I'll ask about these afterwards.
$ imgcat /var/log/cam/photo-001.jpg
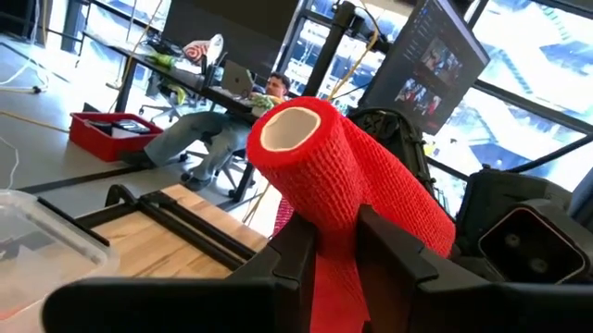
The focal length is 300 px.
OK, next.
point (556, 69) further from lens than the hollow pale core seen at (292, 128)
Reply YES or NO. YES
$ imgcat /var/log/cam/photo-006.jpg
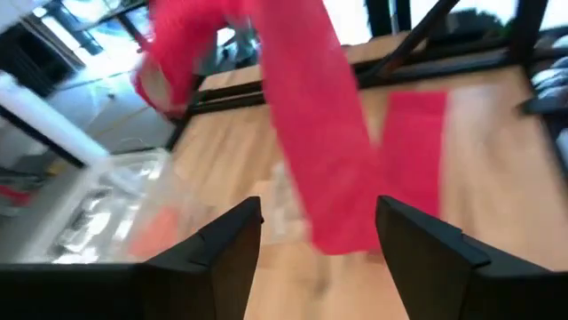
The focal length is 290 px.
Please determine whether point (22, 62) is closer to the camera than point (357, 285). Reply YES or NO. NO
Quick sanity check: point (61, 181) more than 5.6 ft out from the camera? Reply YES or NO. YES
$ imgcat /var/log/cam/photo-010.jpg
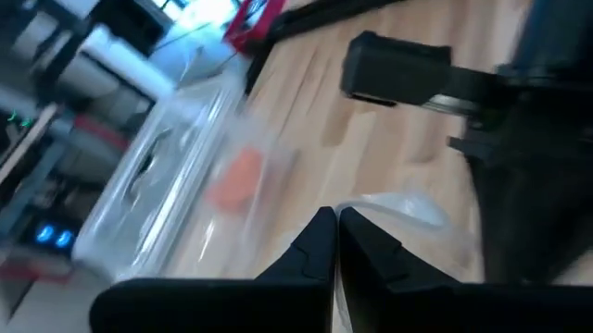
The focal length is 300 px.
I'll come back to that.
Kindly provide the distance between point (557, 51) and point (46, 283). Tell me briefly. The distance separating point (557, 51) and point (46, 283) is roughly 11.9 ft.
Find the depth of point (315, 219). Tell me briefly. The camera sees point (315, 219) at a depth of 0.3 ft.
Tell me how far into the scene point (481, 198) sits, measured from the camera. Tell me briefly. The camera depth at point (481, 198) is 0.4 ft.
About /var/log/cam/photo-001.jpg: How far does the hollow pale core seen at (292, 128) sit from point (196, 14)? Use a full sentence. The hollow pale core seen at (292, 128) lies at a distance from point (196, 14) of about 12.5 ft.
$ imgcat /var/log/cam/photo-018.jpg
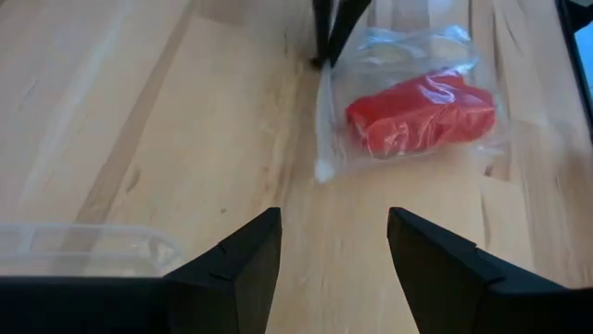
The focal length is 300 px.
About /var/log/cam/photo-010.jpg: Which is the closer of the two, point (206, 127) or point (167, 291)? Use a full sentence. Comparing point (206, 127) and point (167, 291), the smaller distance from the camera belongs to point (167, 291).
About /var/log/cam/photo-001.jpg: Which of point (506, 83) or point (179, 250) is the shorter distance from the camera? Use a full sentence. Out of point (506, 83) and point (179, 250), closest to the camera is point (179, 250).
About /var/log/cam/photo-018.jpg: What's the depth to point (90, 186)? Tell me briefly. Measured from the camera, point (90, 186) is 0.6 ft away.
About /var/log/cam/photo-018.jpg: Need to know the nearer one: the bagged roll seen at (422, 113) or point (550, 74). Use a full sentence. Of the bagged roll seen at (422, 113) and point (550, 74), the one in front from the camera's view is the bagged roll seen at (422, 113).
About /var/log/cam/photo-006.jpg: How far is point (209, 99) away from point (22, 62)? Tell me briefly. The Euclidean distance from point (209, 99) to point (22, 62) measures 14.2 ft.
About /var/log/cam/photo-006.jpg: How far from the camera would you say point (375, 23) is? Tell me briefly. Point (375, 23) sits 2.9 ft from the camera.
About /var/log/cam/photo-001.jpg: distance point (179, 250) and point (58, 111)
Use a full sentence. Measured in 3D, the distance from point (179, 250) to point (58, 111) is 9.1 ft.
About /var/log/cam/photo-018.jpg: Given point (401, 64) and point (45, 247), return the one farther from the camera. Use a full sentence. Measured from the camera, the farther of point (401, 64) and point (45, 247) is point (401, 64).
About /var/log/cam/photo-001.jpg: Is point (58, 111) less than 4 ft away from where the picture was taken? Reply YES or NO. NO
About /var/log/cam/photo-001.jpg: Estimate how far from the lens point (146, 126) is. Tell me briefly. Point (146, 126) has a depth from the camera of 8.6 ft.
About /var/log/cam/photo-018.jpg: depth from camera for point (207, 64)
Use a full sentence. From where the picture was taken, point (207, 64) is about 0.8 ft away.
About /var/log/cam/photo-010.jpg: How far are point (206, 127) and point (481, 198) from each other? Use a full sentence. The actual distance between point (206, 127) and point (481, 198) is close to 0.9 ft.
